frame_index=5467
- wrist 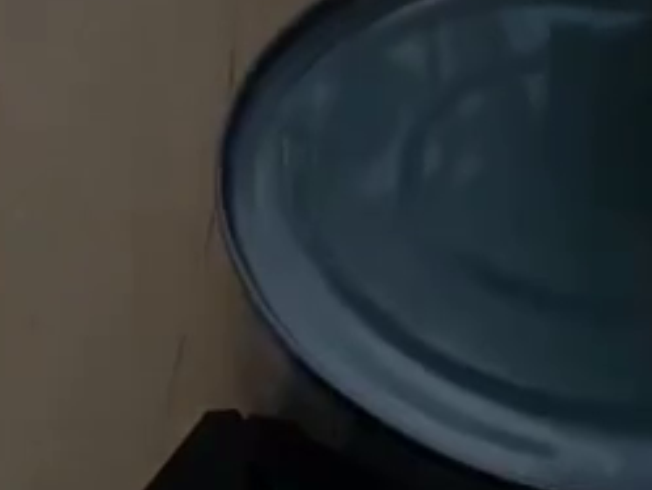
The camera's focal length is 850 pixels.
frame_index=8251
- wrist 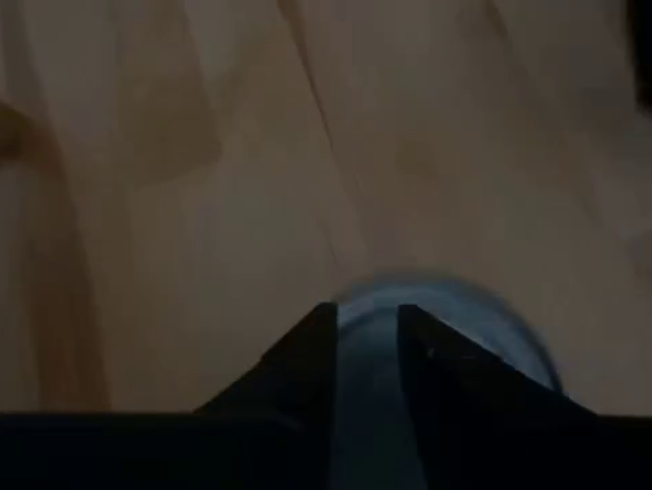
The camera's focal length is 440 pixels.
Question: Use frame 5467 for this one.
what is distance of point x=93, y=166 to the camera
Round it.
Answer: Maybe 6 inches.

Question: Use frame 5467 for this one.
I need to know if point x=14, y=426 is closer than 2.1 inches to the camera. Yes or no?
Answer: No.

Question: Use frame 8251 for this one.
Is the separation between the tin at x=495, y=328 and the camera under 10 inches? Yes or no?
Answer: Yes.

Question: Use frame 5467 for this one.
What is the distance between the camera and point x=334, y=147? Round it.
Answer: 5 inches from the camera.

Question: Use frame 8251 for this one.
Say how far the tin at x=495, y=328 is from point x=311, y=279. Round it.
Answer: It's about 3 inches.

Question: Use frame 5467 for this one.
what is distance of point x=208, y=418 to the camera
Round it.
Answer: Maybe 4 inches.

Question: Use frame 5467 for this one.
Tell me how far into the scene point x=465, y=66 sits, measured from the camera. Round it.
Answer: Point x=465, y=66 sits about 5 inches away.

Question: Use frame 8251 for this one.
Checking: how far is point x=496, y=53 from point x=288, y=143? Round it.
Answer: ~4 inches

